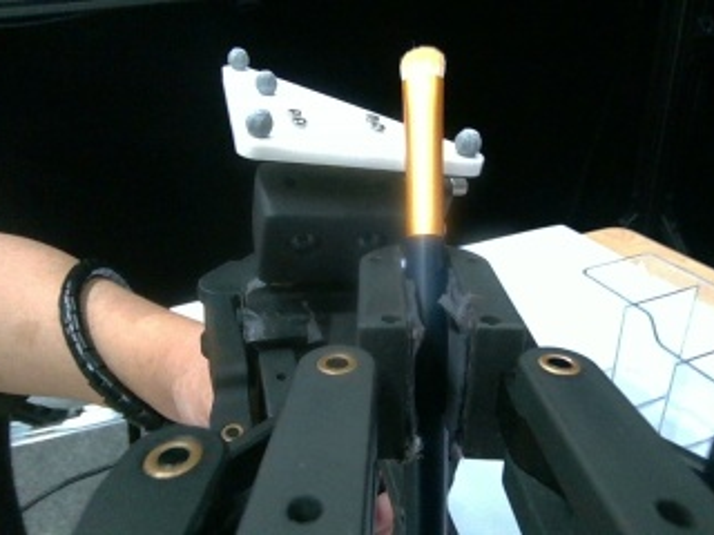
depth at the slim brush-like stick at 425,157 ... 0.09m.
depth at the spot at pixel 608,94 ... 1.28m.
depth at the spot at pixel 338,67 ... 1.09m.
